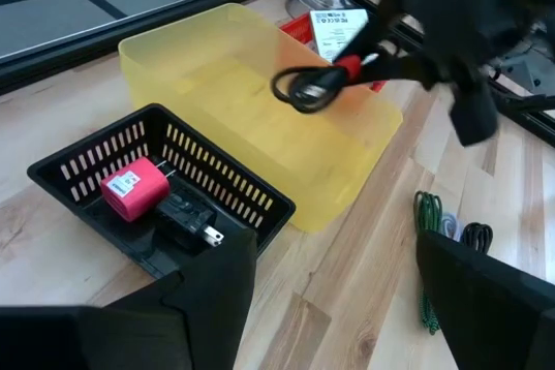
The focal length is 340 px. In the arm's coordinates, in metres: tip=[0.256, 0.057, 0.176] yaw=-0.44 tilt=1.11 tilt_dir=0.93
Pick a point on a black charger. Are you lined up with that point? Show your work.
Black charger: pixel (191, 218)
Going straight down, the gripper lands: below the image
Error right in the image ≈ -0.051 m
Error up in the image ≈ 0.096 m
Image right, in the arm's axes = (cos(yaw), sin(yaw)) = (cos(-0.44), sin(-0.44)) = (0.905, -0.426)
Image up, in the arm's axes = (-sin(yaw), cos(yaw)) = (0.426, 0.905)
Move = error right * image right + error up * image up = -0.051 * (0.905, -0.426) + 0.096 * (0.426, 0.905) = (-0.005, 0.109) m
Target = tip + move = (0.256, 0.057) + (-0.005, 0.109) = (0.251, 0.166) m
Distance to move = sqrt((-0.005)^2 + 0.109^2) = 0.109 m
Lined up (within 0.02 m)? 0.109 >= 0.02, so no
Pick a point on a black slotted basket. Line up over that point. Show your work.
Black slotted basket: pixel (198, 184)
Going straight down, the gripper lands: below the image
Error right in the image ≈ -0.054 m
Error up in the image ≈ 0.149 m
Image right, in the arm's axes = (cos(yaw), sin(yaw)) = (cos(-0.44), sin(-0.44)) = (0.905, -0.426)
Image up, in the arm's axes = (-sin(yaw), cos(yaw)) = (0.426, 0.905)
Move = error right * image right + error up * image up = -0.054 * (0.905, -0.426) + 0.149 * (0.426, 0.905) = (0.015, 0.158) m
Target = tip + move = (0.256, 0.057) + (0.015, 0.158) = (0.271, 0.215) m
Distance to move = sqrt(0.015^2 + 0.158^2) = 0.159 m
Lined up before moving (within 0.02 m)? 0.159 >= 0.02, so no
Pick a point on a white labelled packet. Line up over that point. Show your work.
White labelled packet: pixel (338, 31)
Going straight down, the gripper lands: below the image
Error right in the image ≈ 0.072 m
Error up in the image ≈ 0.416 m
Image right, in the arm's axes = (cos(yaw), sin(yaw)) = (cos(-0.44), sin(-0.44)) = (0.905, -0.426)
Image up, in the arm's axes = (-sin(yaw), cos(yaw)) = (0.426, 0.905)
Move = error right * image right + error up * image up = 0.072 * (0.905, -0.426) + 0.416 * (0.426, 0.905) = (0.242, 0.346) m
Target = tip + move = (0.256, 0.057) + (0.242, 0.346) = (0.498, 0.403) m
Distance to move = sqrt(0.242^2 + 0.346^2) = 0.422 m
Lined up before moving (within 0.02 m)? 0.422 >= 0.02, so no
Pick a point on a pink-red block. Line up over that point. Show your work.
Pink-red block: pixel (134, 188)
Going straight down, the gripper lands: below the image
Error right in the image ≈ -0.098 m
Error up in the image ≈ 0.112 m
Image right, in the arm's axes = (cos(yaw), sin(yaw)) = (cos(-0.44), sin(-0.44)) = (0.905, -0.426)
Image up, in the arm's axes = (-sin(yaw), cos(yaw)) = (0.426, 0.905)
Move = error right * image right + error up * image up = -0.098 * (0.905, -0.426) + 0.112 * (0.426, 0.905) = (-0.041, 0.143) m
Target = tip + move = (0.256, 0.057) + (-0.041, 0.143) = (0.215, 0.200) m
Distance to move = sqrt((-0.041)^2 + 0.143^2) = 0.149 m
Lined up before moving (within 0.02 m)? 0.149 >= 0.02, so no
